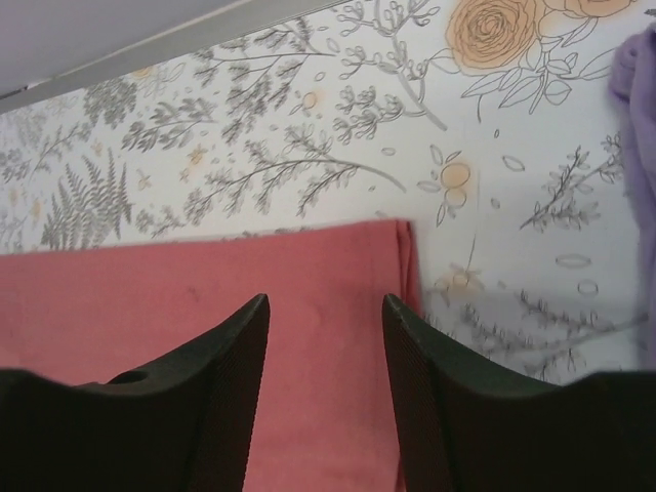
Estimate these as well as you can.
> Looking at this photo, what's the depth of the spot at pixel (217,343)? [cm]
~9.6 cm
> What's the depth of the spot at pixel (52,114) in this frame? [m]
~0.387 m
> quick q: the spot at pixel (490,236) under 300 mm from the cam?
yes
